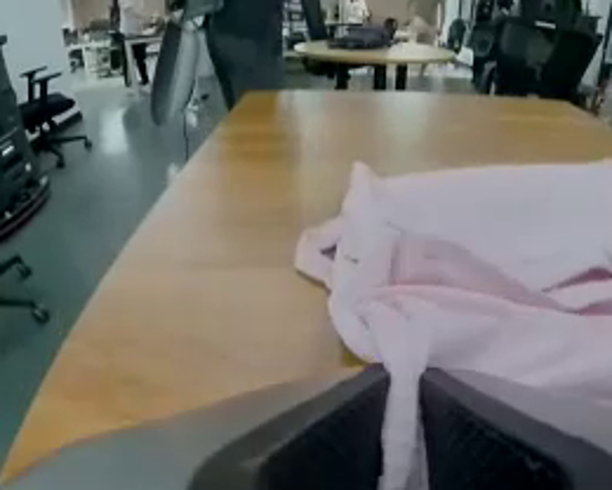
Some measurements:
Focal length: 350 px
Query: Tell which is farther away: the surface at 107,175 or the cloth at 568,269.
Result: the surface at 107,175
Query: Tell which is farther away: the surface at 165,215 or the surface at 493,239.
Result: the surface at 165,215
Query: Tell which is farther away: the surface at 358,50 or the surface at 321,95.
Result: the surface at 358,50
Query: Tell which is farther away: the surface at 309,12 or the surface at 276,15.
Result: the surface at 309,12
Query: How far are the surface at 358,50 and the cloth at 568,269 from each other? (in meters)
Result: ~1.934 metres
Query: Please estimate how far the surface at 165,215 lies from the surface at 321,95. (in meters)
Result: ~0.620 metres
